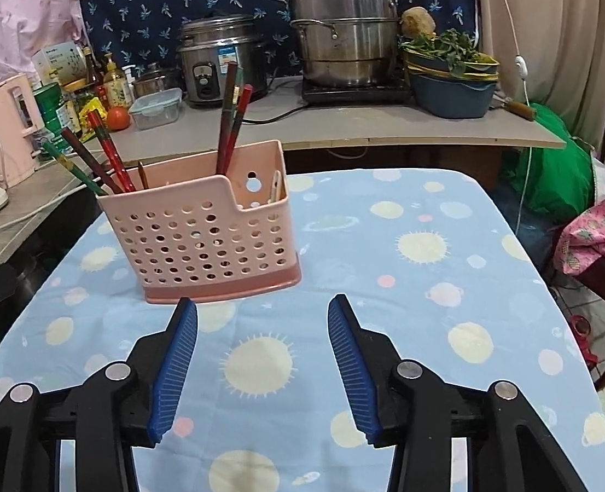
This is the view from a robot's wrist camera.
| depth reading for point column 423, row 297 (centimeters) | 33.5 |
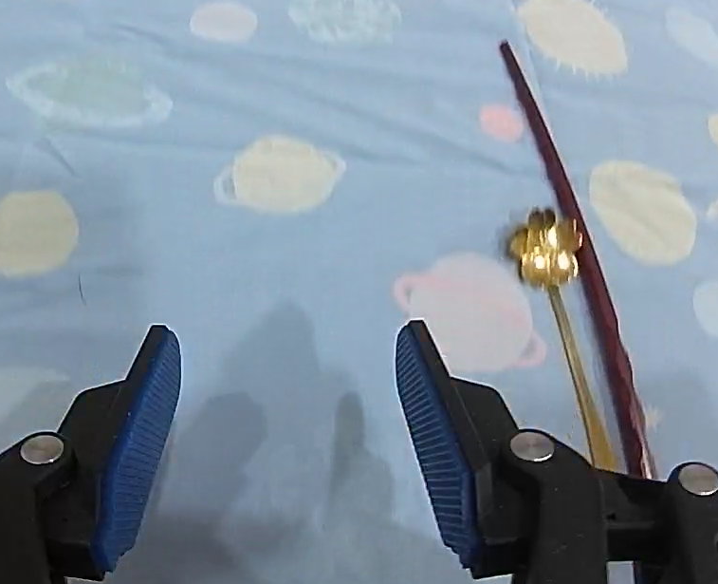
| depth reading for point column 95, row 67 (centimeters) | 20.5 |
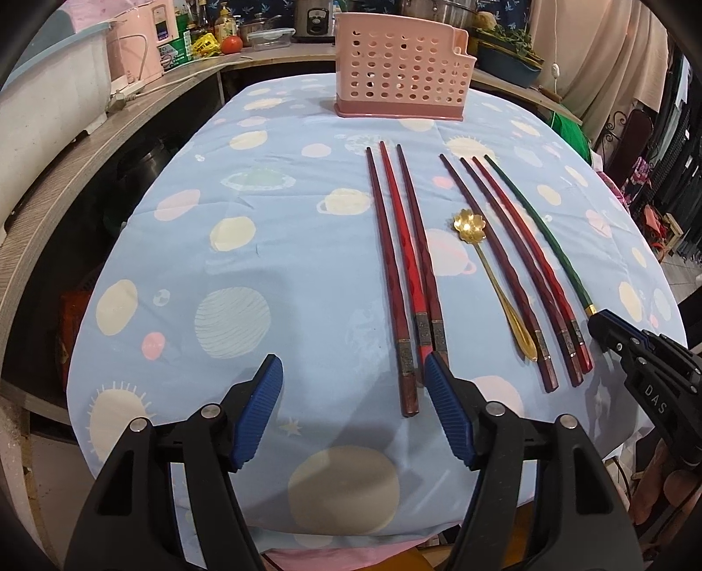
| depth reading for point column 126, row 346 (centimeters) | 12.7 |
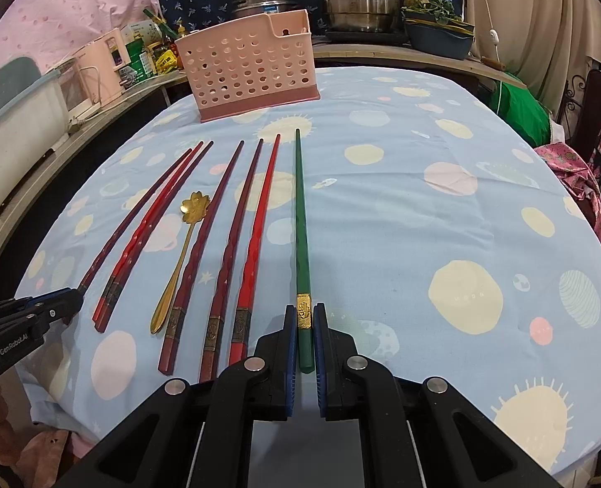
| depth reading for point column 445, row 346 (centimeters) | 10.4 |
